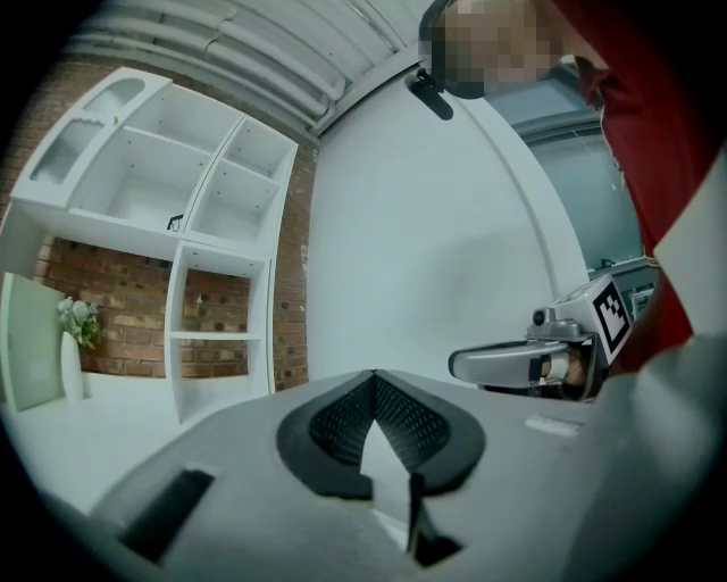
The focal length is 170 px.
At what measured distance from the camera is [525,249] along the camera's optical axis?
36.6 cm

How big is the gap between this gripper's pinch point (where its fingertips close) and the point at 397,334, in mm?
490

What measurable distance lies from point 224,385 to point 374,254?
0.79m

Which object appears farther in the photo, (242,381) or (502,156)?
(242,381)

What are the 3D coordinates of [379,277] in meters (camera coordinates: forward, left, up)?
(0.656, -0.048, 0.046)

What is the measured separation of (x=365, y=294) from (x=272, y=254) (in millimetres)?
381

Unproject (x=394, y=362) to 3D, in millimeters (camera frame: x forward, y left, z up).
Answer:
(568, -94, -252)

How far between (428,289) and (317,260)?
0.64 metres

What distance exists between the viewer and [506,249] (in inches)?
15.74

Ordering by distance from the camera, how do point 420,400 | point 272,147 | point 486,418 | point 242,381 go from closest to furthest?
point 486,418 < point 420,400 < point 242,381 < point 272,147

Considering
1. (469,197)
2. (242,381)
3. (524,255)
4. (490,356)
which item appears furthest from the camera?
(242,381)

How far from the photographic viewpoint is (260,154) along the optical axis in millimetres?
658

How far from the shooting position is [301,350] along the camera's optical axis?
0.87 m

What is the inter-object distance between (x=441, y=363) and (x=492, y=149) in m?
0.75

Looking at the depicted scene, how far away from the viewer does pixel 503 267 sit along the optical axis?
401 millimetres

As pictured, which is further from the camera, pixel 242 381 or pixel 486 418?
pixel 242 381

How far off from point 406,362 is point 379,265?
0.37 meters

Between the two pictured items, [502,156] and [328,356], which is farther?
[328,356]

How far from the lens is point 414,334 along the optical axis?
54.2cm

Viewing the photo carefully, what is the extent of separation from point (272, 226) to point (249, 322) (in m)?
0.37

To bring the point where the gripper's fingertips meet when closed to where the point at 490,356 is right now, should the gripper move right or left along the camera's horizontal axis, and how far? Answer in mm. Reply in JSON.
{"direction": "right", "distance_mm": 89}

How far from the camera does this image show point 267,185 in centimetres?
56.9

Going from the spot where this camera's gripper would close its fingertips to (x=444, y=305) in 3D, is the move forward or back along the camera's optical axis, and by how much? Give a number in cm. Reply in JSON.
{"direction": "forward", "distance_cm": 38.3}

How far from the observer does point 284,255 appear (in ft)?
2.91

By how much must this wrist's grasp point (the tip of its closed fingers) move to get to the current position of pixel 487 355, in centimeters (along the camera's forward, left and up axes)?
(0.6, -8.8, 0.1)

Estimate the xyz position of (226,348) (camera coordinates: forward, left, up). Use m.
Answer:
(0.587, 0.598, -0.249)

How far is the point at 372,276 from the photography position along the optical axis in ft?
2.23
